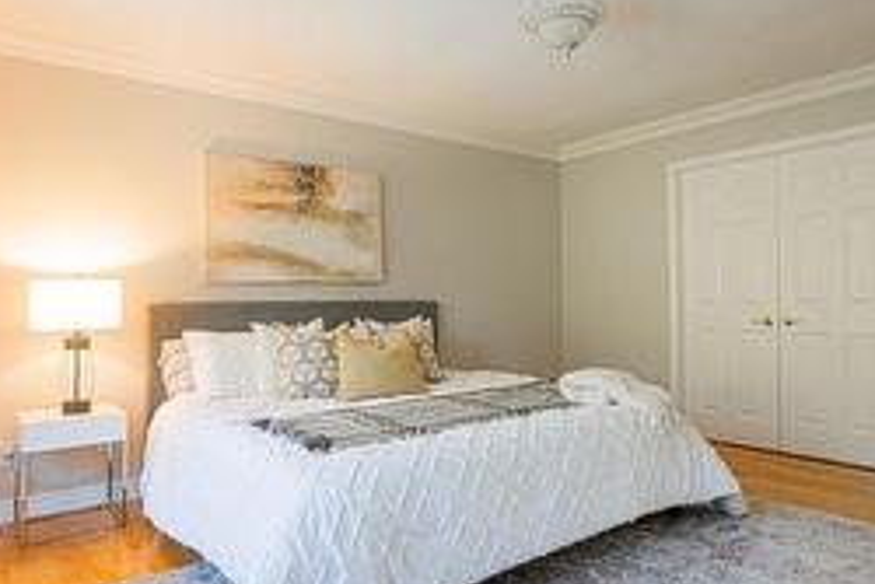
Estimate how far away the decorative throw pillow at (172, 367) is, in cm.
346.1
